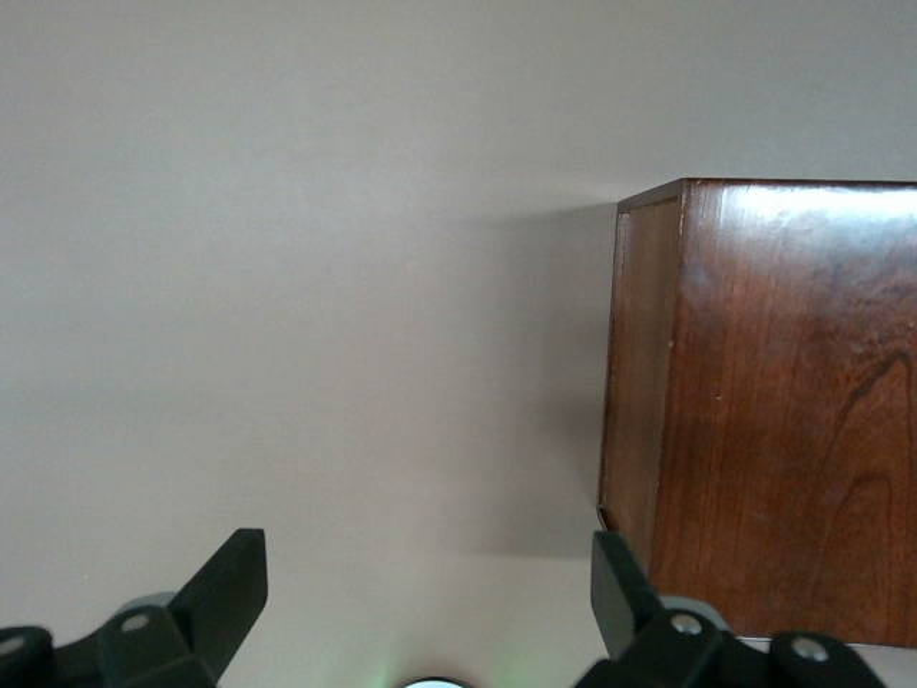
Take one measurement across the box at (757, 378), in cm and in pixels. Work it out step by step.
True span ≈ 33.8 cm
Edge pixels: (757, 181), (757, 634)
Span in pixels = 634 - 181 = 453 px
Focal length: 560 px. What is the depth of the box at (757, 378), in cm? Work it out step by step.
Depth = focal length × true span / span in pixels = 560 × 33.8 / 453 = 41.8 cm
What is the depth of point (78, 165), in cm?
60.2
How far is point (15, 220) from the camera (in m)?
0.616
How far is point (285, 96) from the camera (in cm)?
57.7
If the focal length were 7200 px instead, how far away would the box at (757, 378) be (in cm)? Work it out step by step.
Depth = focal length × true span / span in pixels = 7200 × 33.8 / 453 = 537.2 cm
